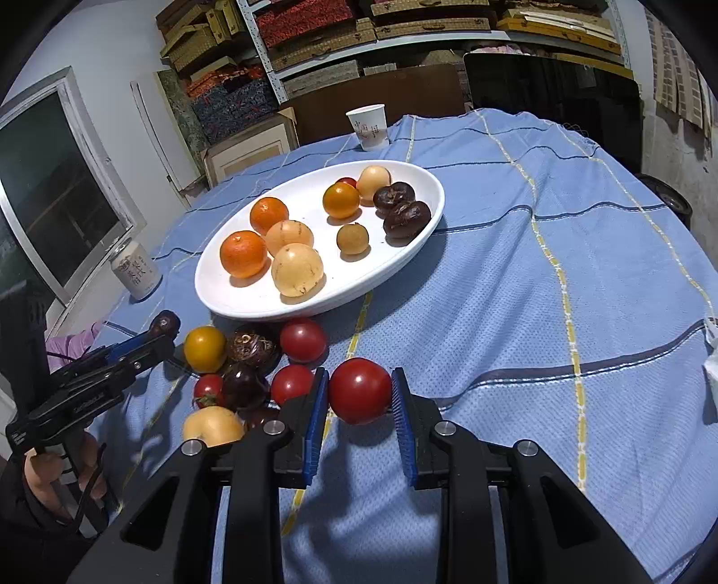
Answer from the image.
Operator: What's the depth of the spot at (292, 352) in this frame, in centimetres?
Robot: 16.8 cm
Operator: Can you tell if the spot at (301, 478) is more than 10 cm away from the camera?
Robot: Nope
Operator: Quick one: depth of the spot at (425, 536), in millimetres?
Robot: 93 mm
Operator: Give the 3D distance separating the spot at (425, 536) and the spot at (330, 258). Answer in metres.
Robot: 0.218 m
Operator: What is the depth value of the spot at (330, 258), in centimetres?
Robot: 24.2 cm
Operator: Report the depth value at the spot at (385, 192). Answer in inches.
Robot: 9.9 in
